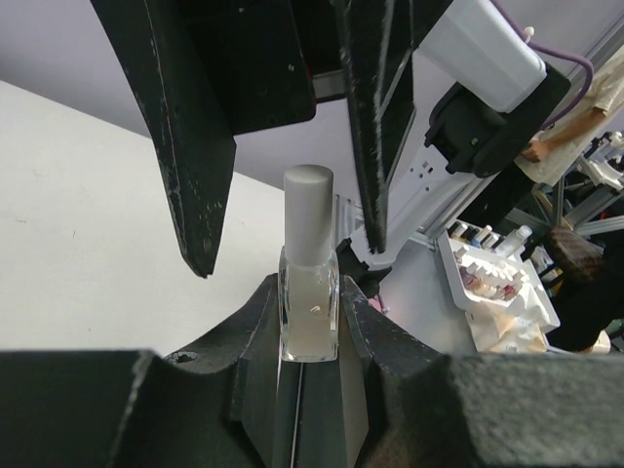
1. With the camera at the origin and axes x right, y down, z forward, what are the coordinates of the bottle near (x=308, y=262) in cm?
-0.2, 0.8, 12.7
